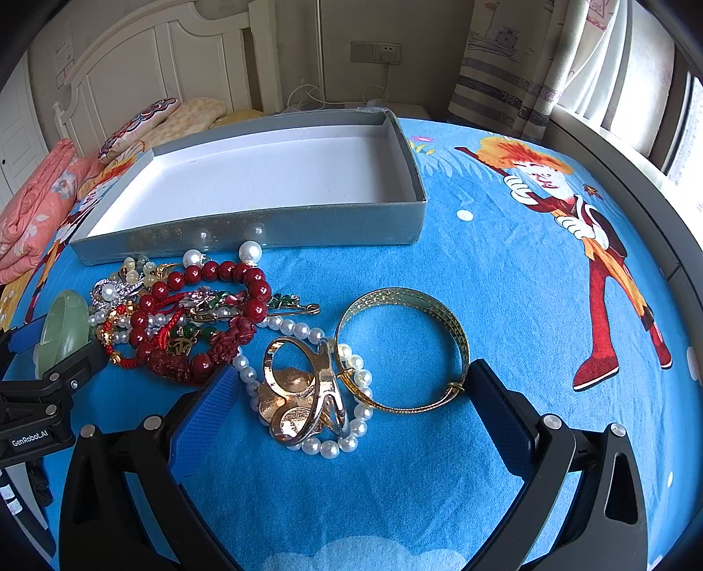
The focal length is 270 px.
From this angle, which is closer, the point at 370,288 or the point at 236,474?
the point at 236,474

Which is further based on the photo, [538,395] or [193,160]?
[193,160]

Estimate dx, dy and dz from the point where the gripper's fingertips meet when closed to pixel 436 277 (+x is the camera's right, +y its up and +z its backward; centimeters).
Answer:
(4.5, 4.4, -1.6)

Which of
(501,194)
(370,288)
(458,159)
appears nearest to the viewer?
(370,288)

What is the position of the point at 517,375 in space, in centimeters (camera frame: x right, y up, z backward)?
(8.0, -4.1, -11.0)

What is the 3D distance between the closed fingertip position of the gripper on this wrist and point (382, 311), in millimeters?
30

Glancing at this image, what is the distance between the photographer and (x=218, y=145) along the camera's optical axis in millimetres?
248

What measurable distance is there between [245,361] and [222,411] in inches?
1.10

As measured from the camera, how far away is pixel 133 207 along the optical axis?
8.06 inches

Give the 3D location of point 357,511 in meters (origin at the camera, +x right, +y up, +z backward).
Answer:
(0.001, -0.086, -0.080)

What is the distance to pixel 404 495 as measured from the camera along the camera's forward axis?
0.274 feet

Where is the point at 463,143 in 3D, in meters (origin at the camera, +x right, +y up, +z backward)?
(0.126, 0.169, -0.260)

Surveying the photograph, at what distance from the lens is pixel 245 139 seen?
0.246 metres

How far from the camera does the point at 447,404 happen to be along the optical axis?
0.105m

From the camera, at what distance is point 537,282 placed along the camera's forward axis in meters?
0.143

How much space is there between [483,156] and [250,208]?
0.240 metres

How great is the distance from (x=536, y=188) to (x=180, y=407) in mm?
312

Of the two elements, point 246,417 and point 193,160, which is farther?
point 193,160

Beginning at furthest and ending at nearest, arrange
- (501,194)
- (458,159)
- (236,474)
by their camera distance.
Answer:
(458,159)
(501,194)
(236,474)

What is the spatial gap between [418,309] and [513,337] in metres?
0.054

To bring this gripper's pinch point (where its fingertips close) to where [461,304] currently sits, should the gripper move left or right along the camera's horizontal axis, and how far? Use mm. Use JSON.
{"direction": "right", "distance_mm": 55}

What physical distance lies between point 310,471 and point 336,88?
104.1 cm

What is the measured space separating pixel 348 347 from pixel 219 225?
0.330 feet

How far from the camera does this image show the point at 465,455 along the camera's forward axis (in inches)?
3.59

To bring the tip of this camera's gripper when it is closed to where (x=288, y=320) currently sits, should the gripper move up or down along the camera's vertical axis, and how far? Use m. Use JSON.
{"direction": "up", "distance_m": 0.022}

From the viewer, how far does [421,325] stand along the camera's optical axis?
0.129 meters

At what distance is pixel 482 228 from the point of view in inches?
6.71
